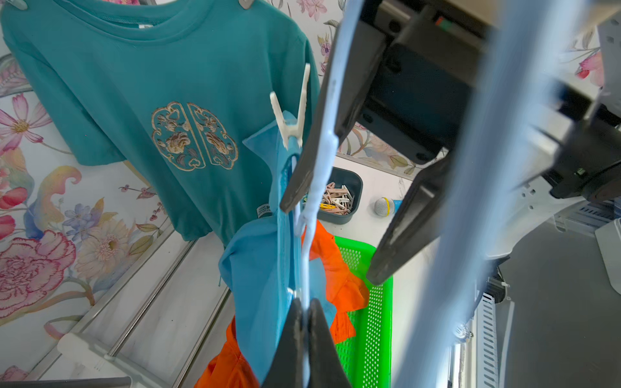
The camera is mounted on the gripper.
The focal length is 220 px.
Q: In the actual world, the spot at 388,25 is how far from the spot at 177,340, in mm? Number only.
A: 623
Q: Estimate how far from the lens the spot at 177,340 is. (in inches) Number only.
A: 18.7
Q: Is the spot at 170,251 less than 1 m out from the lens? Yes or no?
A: Yes.
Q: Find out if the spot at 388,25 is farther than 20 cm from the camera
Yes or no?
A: No.
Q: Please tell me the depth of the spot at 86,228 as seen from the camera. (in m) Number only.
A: 0.487
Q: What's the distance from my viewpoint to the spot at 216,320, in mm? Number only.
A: 497
